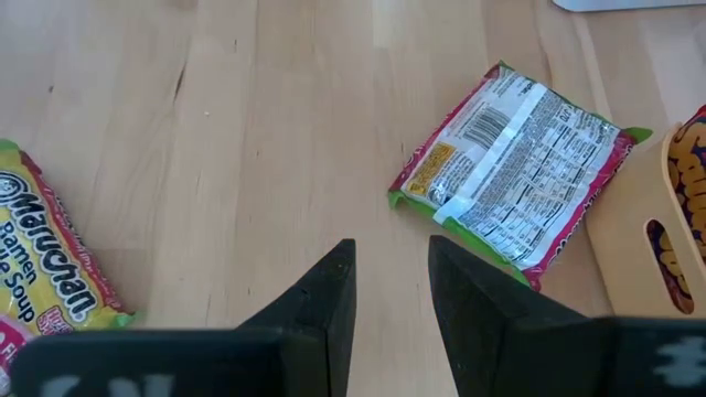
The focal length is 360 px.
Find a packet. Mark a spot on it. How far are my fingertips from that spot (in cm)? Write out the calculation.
Where the fingertips would meet: at (387, 258), depth ~ 10.9 cm
Packet: at (505, 175), depth ~ 21.9 cm
Ahead = object depth - fingertip depth = 21.9 - 10.9 = 11.0 cm
Right of the fingertips ~ 8.3 cm
Down from the fingertips ~ -3.2 cm
Straight-line distance = sqrt(ahead**2 + right**2 + down**2) = sqrt(11.0**2 + 8.3**2 + (-3.2)**2) = 14.1 cm
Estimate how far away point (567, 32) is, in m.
0.305
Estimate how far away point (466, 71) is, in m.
0.284
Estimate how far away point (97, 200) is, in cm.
23.1
